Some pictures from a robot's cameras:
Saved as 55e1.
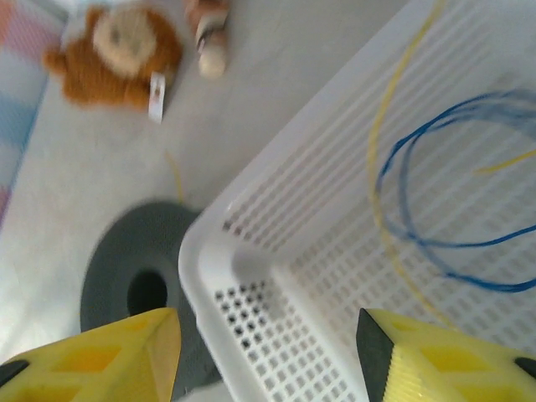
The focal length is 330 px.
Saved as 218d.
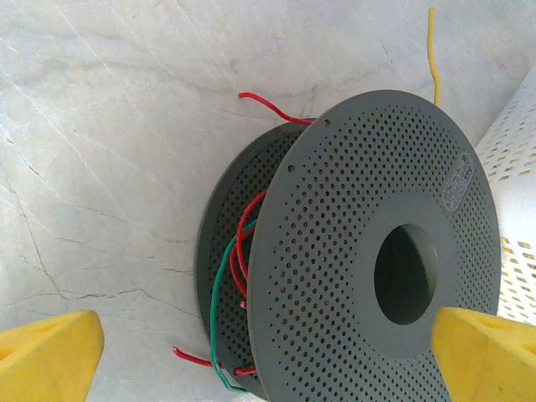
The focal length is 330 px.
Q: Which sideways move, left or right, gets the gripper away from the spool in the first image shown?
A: Right.
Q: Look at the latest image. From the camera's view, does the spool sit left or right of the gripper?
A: Right.
